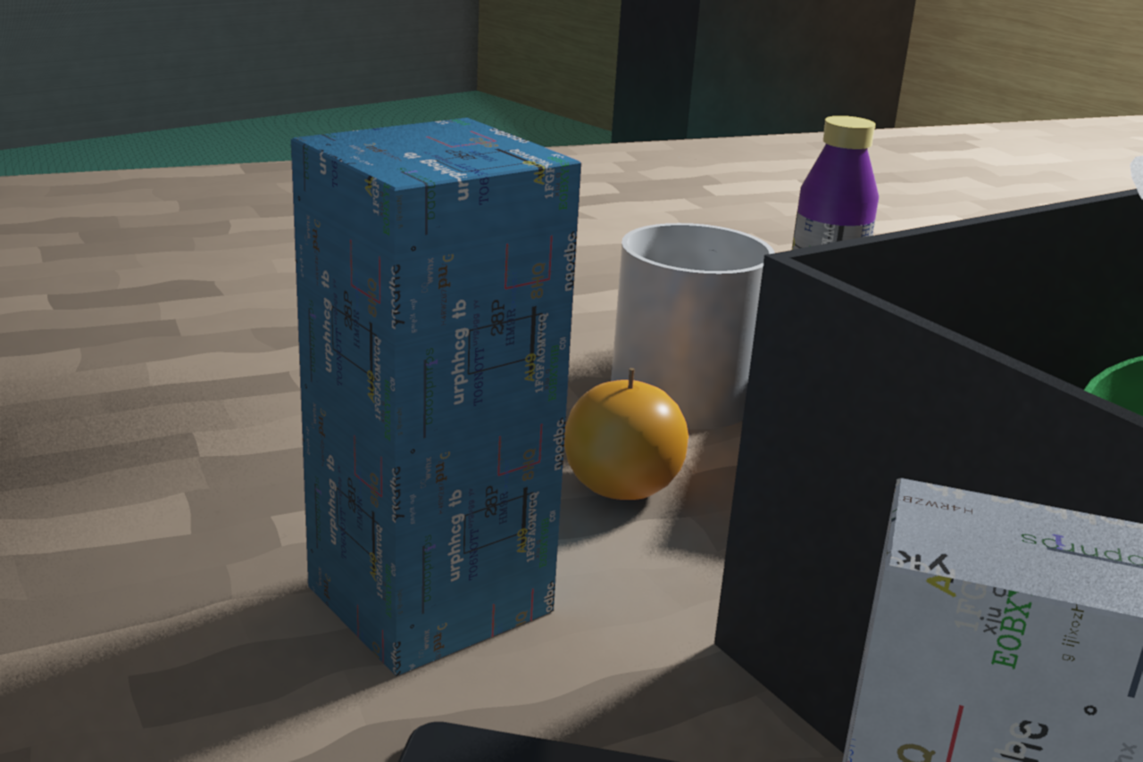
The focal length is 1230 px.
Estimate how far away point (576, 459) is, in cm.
59.5
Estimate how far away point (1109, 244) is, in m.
0.549
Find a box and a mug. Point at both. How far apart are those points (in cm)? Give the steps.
Box: at (433, 378), depth ≈ 43.6 cm
Mug: at (689, 316), depth ≈ 66.0 cm
Offset in the image plane ≈ 11.7 cm
Depth offset = 66.0 − 43.6 = 22.4 cm
Straight-line distance = √(offset in the image plane² + depth offset²) = √(11.7² + 22.4²) = 25.3 cm
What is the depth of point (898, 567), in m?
0.233
